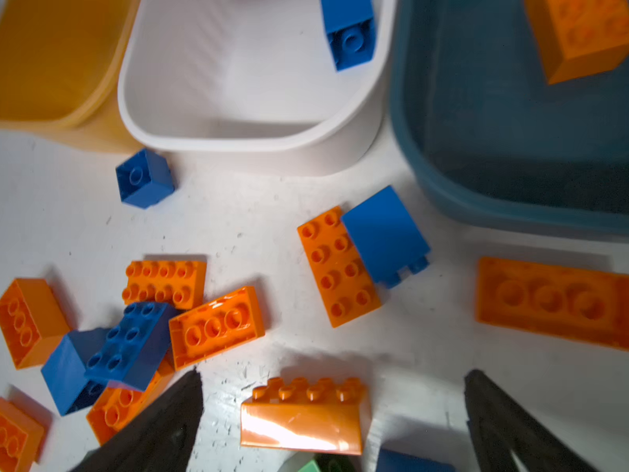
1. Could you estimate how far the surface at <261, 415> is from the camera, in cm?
13.9 cm.
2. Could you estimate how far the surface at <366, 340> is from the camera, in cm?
15.7 cm.
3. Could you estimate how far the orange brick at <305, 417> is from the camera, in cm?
13.1 cm.
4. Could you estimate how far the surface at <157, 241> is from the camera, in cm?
22.7 cm.
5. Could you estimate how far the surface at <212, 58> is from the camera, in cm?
22.1 cm.
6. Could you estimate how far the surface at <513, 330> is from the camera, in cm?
13.1 cm.
